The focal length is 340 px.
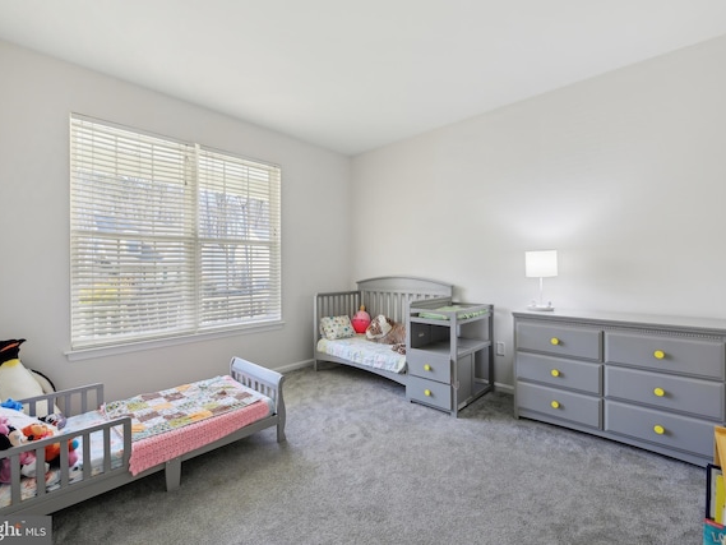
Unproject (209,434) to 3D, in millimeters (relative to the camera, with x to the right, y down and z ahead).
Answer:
(-897, 953, 2036)

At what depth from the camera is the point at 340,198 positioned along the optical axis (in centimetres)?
447

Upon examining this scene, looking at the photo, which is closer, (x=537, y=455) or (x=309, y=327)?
(x=537, y=455)

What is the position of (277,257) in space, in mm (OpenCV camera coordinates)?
(-945, -172, 3830)

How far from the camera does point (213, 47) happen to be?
2325 mm

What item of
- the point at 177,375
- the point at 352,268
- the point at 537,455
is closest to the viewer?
the point at 537,455

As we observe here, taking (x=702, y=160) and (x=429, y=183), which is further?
(x=429, y=183)

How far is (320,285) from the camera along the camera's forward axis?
4.26 metres

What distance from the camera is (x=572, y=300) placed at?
2.81 meters

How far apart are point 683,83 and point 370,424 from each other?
3.29 metres

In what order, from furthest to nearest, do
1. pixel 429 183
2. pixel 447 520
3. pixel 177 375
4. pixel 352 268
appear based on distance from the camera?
pixel 352 268 > pixel 429 183 > pixel 177 375 > pixel 447 520

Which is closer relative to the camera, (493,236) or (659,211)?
(659,211)

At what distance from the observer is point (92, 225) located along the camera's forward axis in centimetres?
264

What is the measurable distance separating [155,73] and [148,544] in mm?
3007

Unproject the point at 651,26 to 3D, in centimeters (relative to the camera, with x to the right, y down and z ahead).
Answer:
(181, -154, 209)

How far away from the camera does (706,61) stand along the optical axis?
225 centimetres

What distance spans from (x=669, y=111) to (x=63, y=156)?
4345 mm

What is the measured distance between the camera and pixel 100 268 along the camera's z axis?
266cm

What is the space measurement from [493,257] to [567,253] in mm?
637

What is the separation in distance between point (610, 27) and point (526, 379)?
2414mm

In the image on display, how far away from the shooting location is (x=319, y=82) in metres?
2.76

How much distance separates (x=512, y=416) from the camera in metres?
2.66

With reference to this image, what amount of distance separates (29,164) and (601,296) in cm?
428
